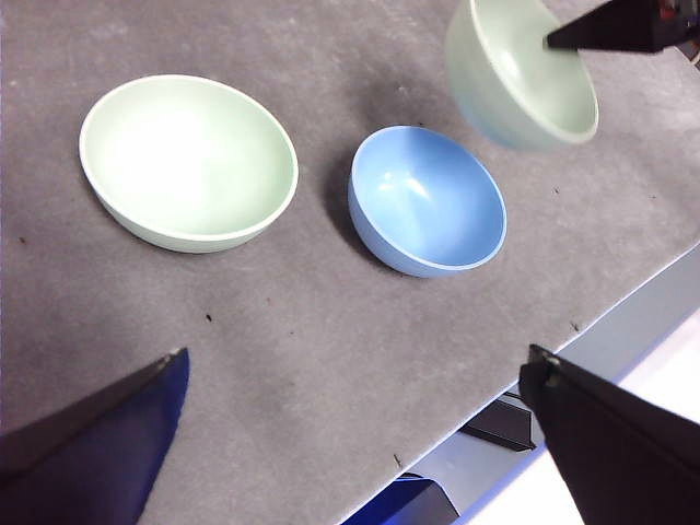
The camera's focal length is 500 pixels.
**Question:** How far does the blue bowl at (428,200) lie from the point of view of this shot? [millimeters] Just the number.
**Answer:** 451

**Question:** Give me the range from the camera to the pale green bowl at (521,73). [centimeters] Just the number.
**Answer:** 42.5

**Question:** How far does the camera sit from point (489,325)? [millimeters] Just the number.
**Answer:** 425

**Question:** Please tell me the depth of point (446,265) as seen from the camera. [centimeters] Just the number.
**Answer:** 40.4

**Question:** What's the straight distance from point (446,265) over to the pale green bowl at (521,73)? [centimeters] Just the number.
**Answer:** 17.7

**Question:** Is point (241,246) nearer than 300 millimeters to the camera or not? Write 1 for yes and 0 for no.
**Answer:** 0

